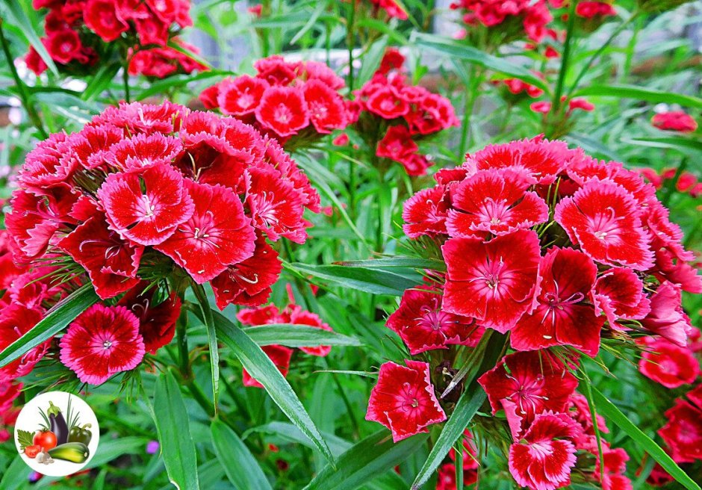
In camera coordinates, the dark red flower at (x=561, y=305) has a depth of 17.8 cm.
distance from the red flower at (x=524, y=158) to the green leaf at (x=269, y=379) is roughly 10.7 cm
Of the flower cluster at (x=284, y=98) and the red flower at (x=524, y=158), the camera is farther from the flower cluster.
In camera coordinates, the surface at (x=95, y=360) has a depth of 19.6 cm.
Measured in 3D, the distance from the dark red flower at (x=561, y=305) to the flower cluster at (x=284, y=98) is 16.5 cm.
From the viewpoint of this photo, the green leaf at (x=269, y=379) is 19.1 cm away.
